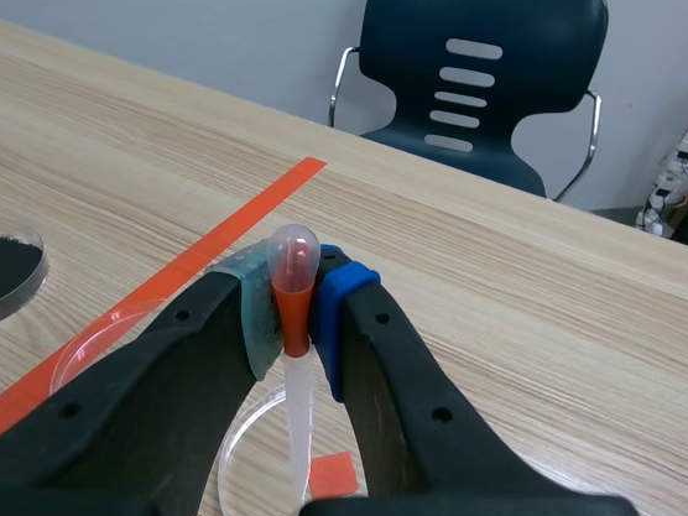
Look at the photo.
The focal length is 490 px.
Prompt: Point (286, 514) or point (614, 180), which one's closer?
Response: Point (286, 514).

Prompt: Along the viewing direction, how far away is point (194, 176)?
Response: 37.9 centimetres.

Prompt: Depth reading at point (552, 369)?
Response: 27.2 centimetres.

Prompt: which is deeper point (191, 335) or point (125, 110)
Response: Point (125, 110).

Prompt: distance camera point (541, 354)
Response: 27.9 centimetres.

